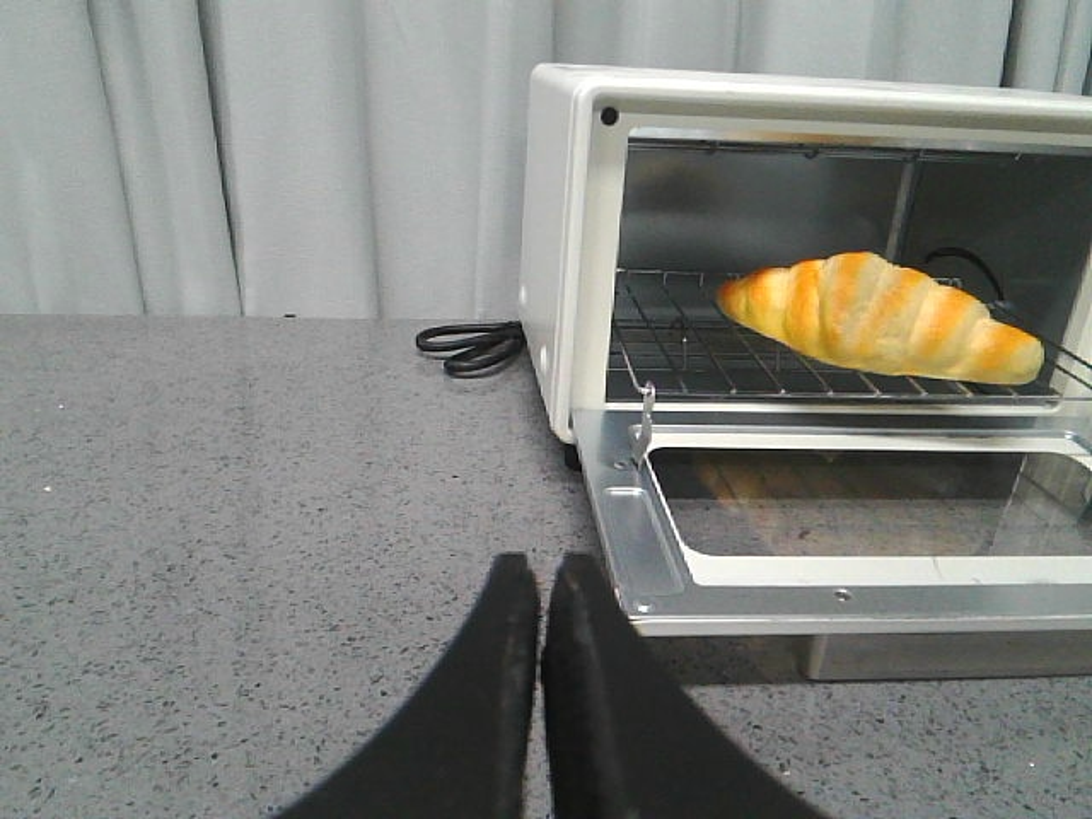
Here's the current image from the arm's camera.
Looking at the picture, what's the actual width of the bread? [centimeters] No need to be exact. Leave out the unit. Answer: 5
